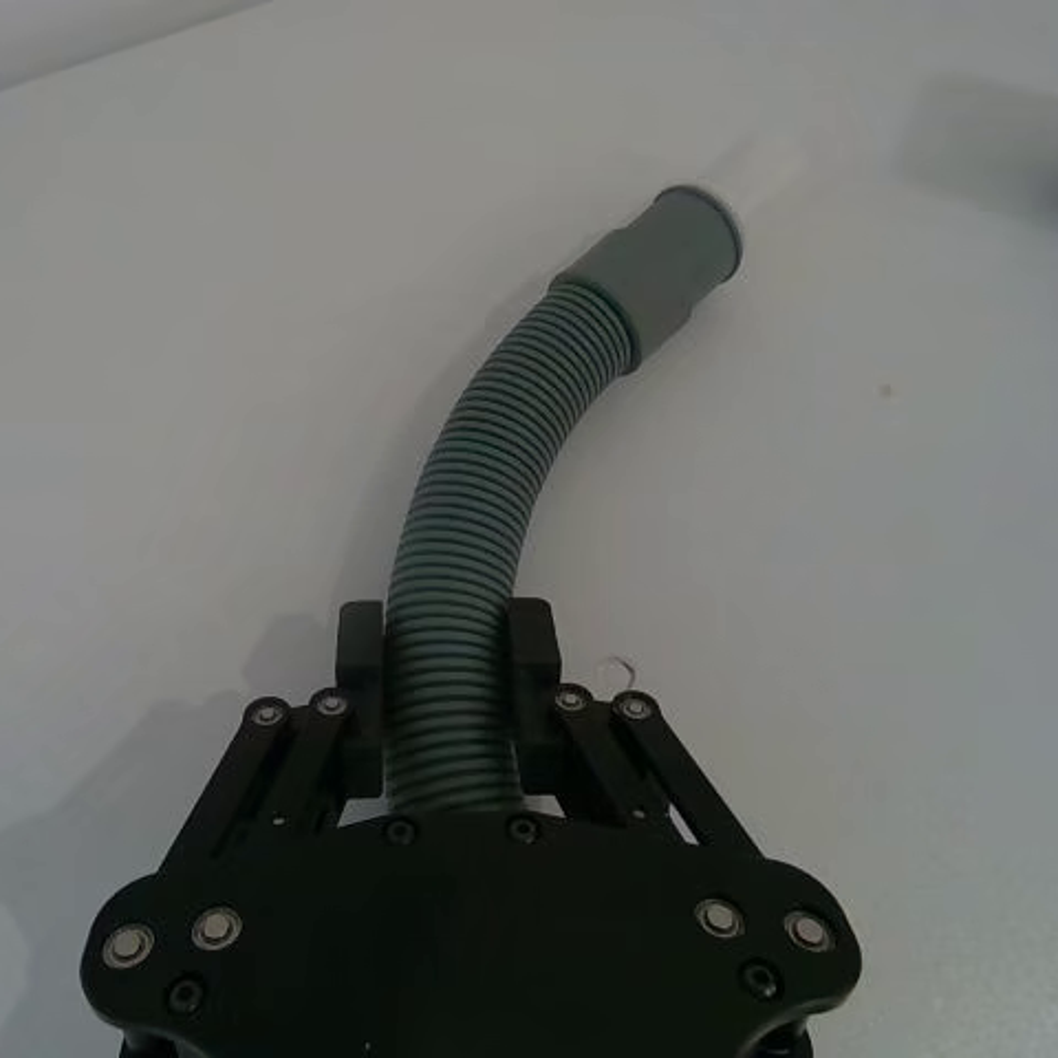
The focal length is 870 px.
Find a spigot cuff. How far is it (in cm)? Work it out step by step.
Location: (668, 245)
Edges: (625, 227), (693, 308)
Size in pixels = √((693 - 625)² + (308 - 227)²) = 106 px
Real size ≈ 2.3 cm
Depth = focal length × real size / size in pixels = 870 × 2.3 / 106 = 18.9 cm
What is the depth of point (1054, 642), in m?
0.163
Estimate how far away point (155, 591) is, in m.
0.164
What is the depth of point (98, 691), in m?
0.156
